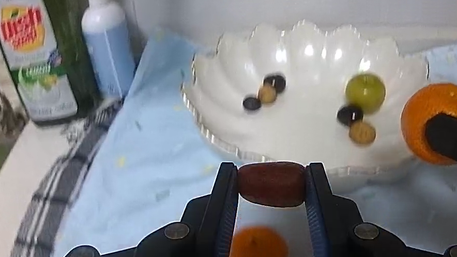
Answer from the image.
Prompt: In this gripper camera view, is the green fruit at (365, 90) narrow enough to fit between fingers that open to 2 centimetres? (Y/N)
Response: N

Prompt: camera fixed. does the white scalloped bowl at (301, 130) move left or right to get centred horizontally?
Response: left

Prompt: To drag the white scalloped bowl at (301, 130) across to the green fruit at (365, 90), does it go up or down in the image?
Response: up

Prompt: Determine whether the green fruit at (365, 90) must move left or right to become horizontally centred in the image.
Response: left

